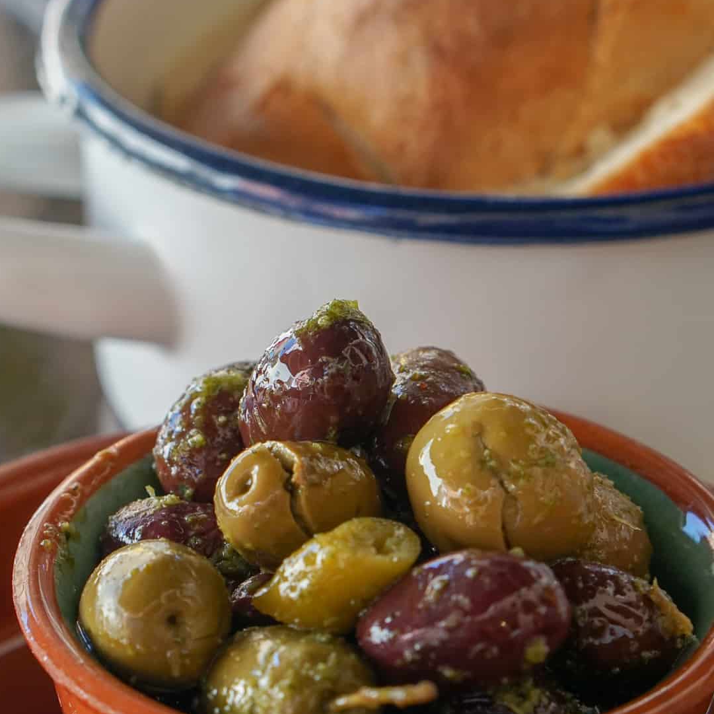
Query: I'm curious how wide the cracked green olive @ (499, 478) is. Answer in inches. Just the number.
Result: 0.7
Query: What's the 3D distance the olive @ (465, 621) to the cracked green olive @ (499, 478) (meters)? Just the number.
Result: 0.023
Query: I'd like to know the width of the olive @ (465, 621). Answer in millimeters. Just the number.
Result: 15
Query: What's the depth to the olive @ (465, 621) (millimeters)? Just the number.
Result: 225
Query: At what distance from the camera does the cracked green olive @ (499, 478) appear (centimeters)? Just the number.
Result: 24.1
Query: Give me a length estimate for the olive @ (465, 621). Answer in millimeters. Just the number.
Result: 24
